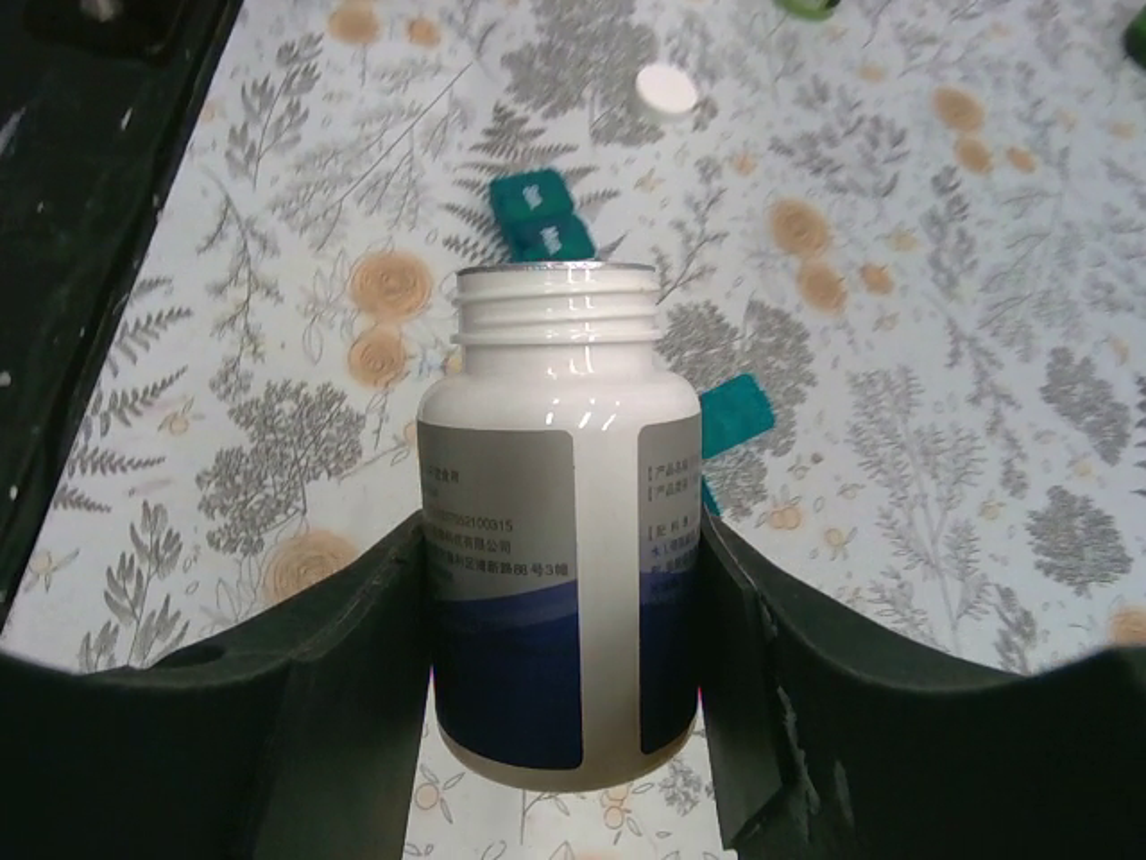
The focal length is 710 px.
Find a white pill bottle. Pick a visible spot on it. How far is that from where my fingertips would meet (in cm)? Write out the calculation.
Where the fingertips would meet: at (567, 528), depth ≈ 14.9 cm
White pill bottle: at (559, 448), depth ≈ 10.3 cm
Forward = object depth − fingertip depth = 10.3 − 14.9 = -4.6 cm
Right of the fingertips ≈ -0.1 cm
Down from the fingertips ≈ -1.8 cm
Straight-line distance = √(forward² + right² + down²) = √((-4.6)² + (-0.1)² + (-1.8)²) = 4.9 cm
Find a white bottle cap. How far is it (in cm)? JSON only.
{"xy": [667, 90], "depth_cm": 41.9}
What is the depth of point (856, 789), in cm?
6.1
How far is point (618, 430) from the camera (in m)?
0.104
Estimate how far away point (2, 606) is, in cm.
26.9
